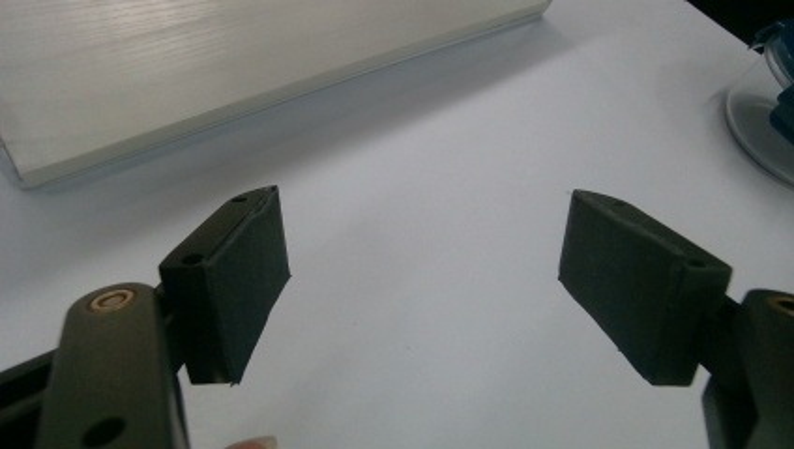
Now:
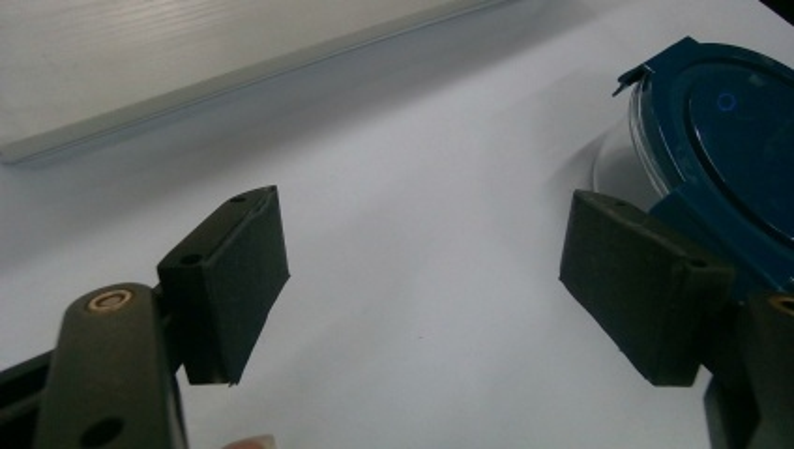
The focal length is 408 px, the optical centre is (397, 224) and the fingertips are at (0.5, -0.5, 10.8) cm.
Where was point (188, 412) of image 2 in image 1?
[190, 413]
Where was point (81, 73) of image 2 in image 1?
[96, 106]
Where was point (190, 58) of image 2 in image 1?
[196, 91]
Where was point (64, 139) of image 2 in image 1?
[79, 166]
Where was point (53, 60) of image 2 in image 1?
[70, 95]
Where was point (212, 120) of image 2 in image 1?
[216, 146]
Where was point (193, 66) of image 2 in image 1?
[200, 98]
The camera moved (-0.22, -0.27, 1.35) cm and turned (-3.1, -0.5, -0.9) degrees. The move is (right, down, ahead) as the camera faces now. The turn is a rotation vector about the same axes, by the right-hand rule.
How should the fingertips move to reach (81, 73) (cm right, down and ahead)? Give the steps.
Same point in image 1: (96, 106)
Lens distortion: small
With the camera's turn undone = (96, 106) rotated by (3.1, 0.5, 0.9) degrees = (98, 78)
Disparity in x = 98 - 81 = 17 px
Pixels from centre = 98 - 397 = -299 px
Depth = (focal length * move right - pixels from centre * move ahead) / disparity = (408 * (-0.22) - (-299) * 1.35) / 17 = (-89.76 - (-403.65)) / 17 = 313.89 / 17 = 18.5 cm
Right of the camera ≈ -14.5 cm
Down from the camera ≈ -6.9 cm
From the fingertips = (right, down, depth) - fingertips = (-14.5, -6.9, 18.5) - (0.5, -0.5, 10.8) = (-15.0, -6.4, 7.7) cm
Is that point where the fingertips would close? no
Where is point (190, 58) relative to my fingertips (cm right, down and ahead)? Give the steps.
Same point in image 1: (196, 91)
Lens distortion: small
With the camera's turn undone = (196, 91) rotated by (3.1, 0.5, 0.9) degrees = (199, 64)
Disparity in x = 199 - 190 = 9 px, too small to triangulate
Depth by eye ≈ 20.0 cm
Right of the camera ≈ -10.3 cm
Down from the camera ≈ -8.2 cm
From the fingertips = (right, down, depth) - fingertips = (-10.3, -8.2, 20.0) - (0.5, -0.5, 10.8) = (-10.8, -7.7, 9.2) cm
Is that point where the fingertips would close? no
